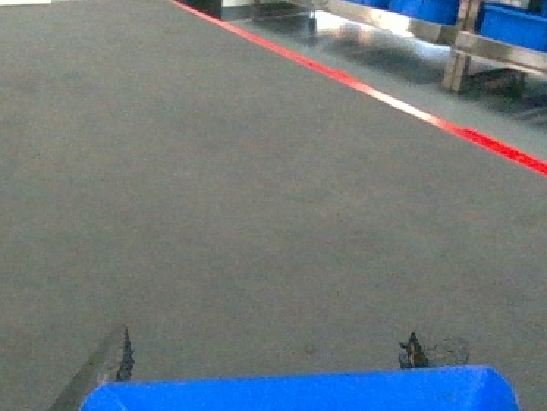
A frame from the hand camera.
In camera coordinates, pixel (94, 212) has a depth of 54.8 centimetres.
From the lens, pixel (186, 97) is about 84.6 centimetres away.
The distance between the lens and pixel (186, 270) is 47.5 centimetres.
The distance from the camera to pixel (203, 47) exceeds that to pixel (87, 82) by 19.6 centimetres.
The 3D distance between pixel (442, 402) and pixel (186, 97) comes to 81.4 centimetres.
